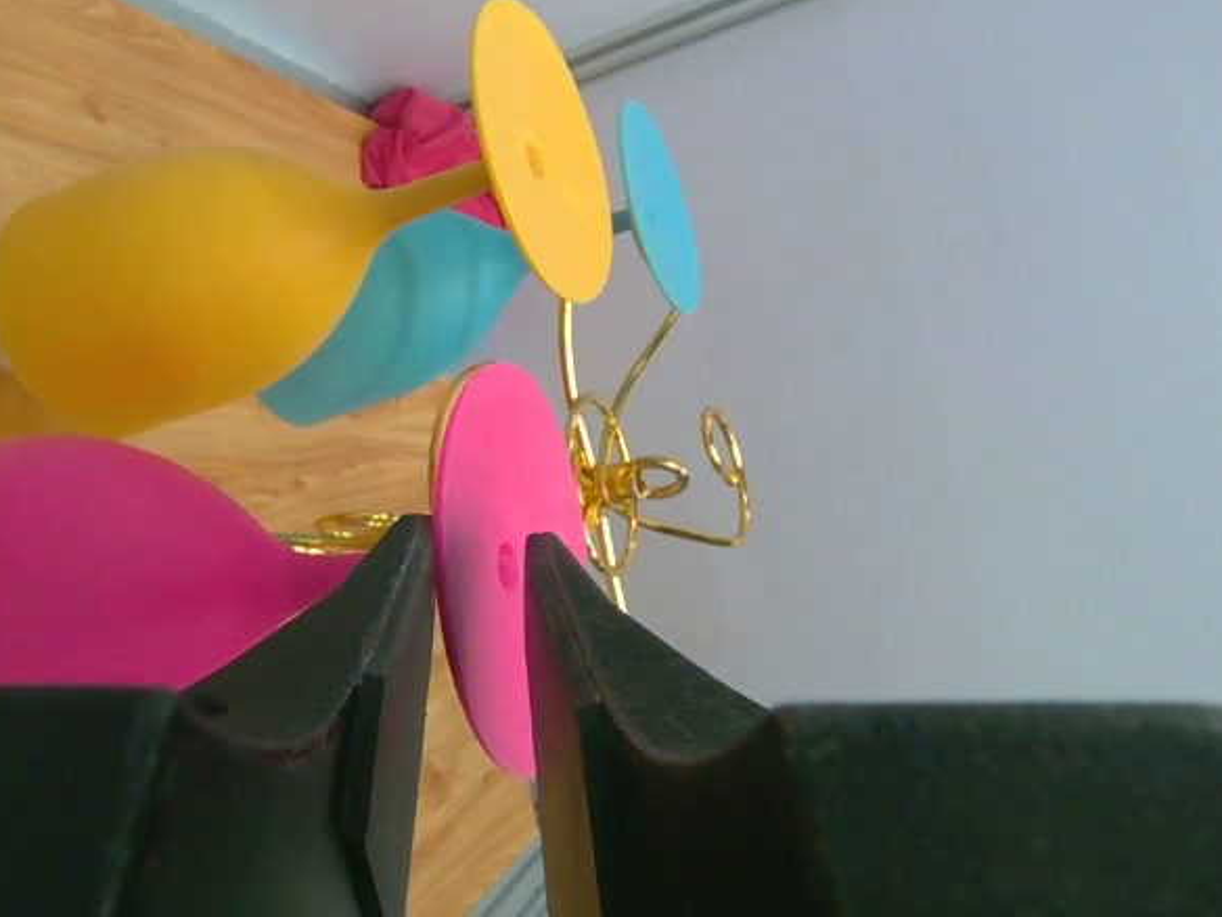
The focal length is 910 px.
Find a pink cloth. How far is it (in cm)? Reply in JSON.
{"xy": [421, 141], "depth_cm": 84.6}
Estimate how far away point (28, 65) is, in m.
0.51
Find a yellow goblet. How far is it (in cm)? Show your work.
Location: (176, 269)
Opposite edges: (19, 377), (589, 128)
Apparent span = sqrt((589 - 19)^2 + (377 - 128)^2) = 622 px
True span: about 18.4 cm
Depth = focal length * true span / apparent span = 910 * 18.4 / 622 = 26.9 cm
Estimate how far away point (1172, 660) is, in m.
0.70
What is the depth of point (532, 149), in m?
0.21
